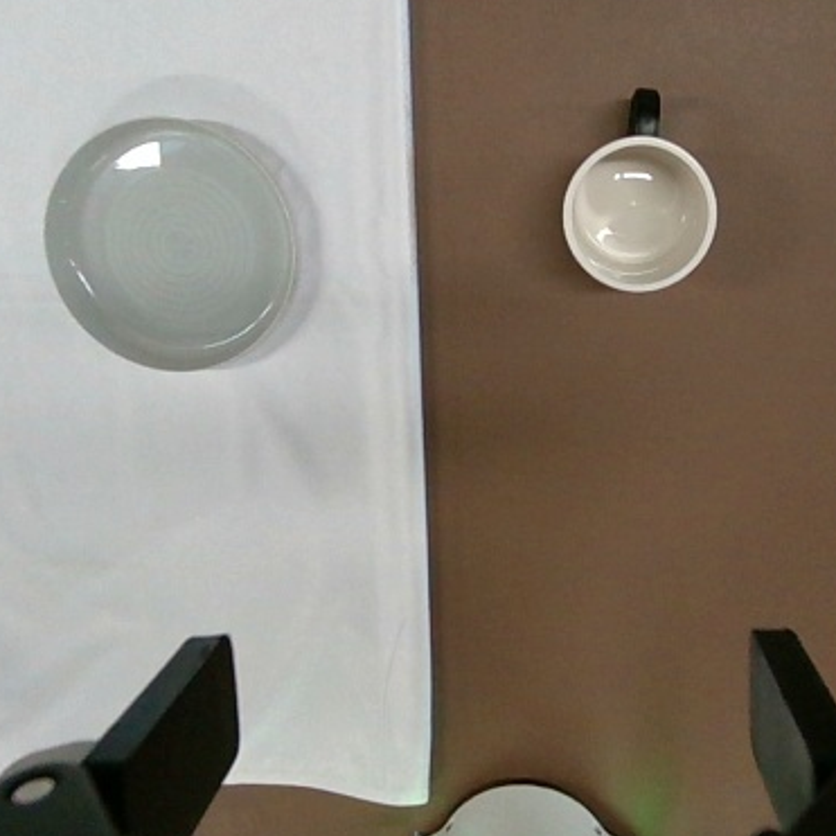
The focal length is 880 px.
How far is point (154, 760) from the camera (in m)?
0.118
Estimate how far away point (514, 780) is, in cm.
72.6
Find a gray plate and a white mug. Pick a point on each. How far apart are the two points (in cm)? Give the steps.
Gray plate: at (174, 244), depth ≈ 64.2 cm
White mug: at (641, 217), depth ≈ 62.2 cm
Difference across the image ≈ 34.2 cm
Depth difference = 64.2 - 62.2 = 2.0 cm
Total distance = √(difference across the image² + depth difference²) = √(34.2² + 2.0²) = 34.3 cm
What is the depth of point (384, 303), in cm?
64.8
